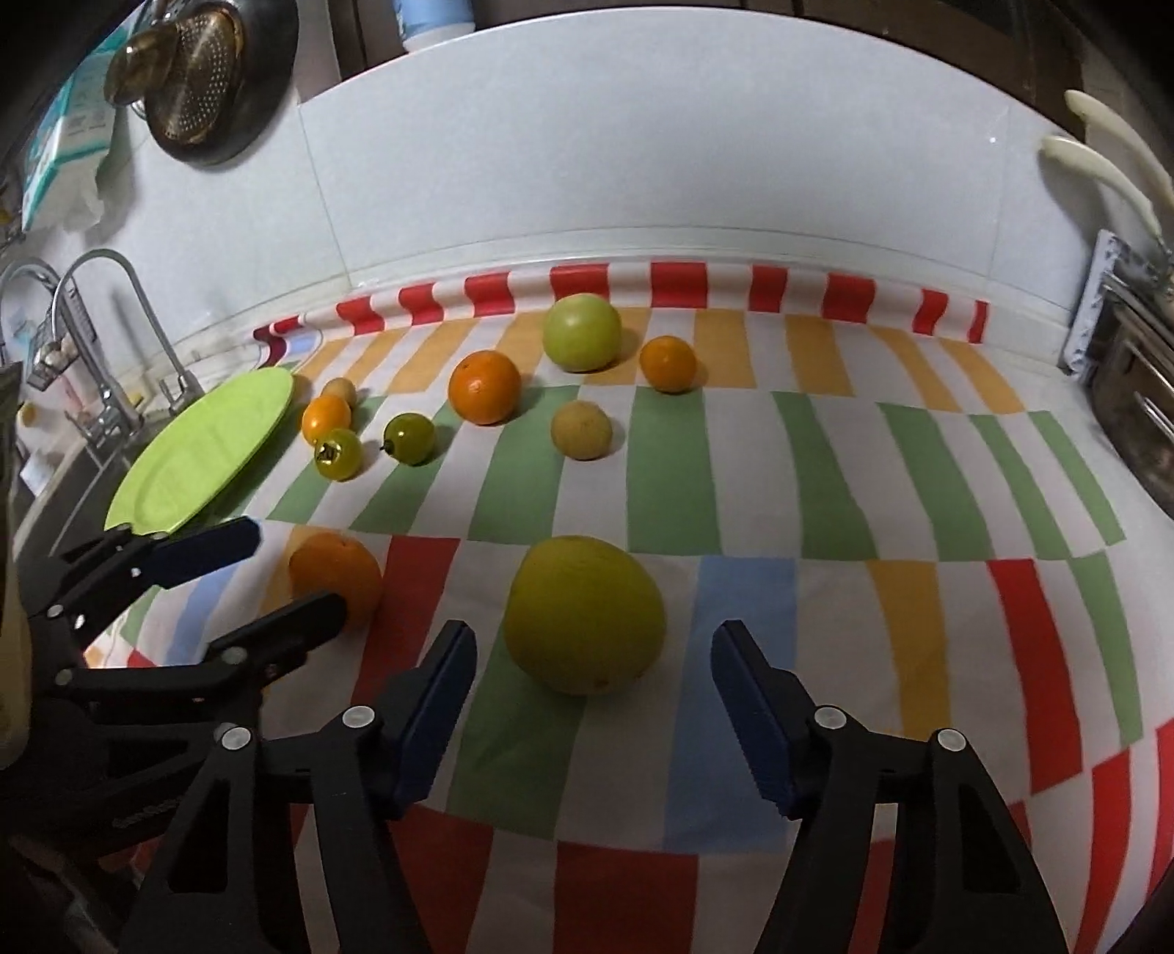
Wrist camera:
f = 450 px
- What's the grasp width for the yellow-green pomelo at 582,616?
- approximately 4.7 centimeters
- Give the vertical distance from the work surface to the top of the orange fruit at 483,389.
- approximately 3.4 centimeters
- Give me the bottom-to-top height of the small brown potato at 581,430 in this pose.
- approximately 2.2 centimeters
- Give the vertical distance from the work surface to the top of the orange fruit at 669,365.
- approximately 2.7 centimeters
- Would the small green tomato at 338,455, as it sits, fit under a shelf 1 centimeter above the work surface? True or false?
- false
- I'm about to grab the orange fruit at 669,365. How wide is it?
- approximately 3.0 centimeters
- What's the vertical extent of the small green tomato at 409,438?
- approximately 2.3 centimeters
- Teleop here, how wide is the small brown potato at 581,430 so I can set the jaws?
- approximately 2.8 centimeters
